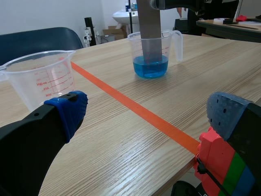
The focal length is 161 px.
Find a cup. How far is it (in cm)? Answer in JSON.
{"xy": [42, 75], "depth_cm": 20.5}
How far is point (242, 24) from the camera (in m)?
0.766
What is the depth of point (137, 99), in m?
0.284
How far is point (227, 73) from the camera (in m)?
0.349
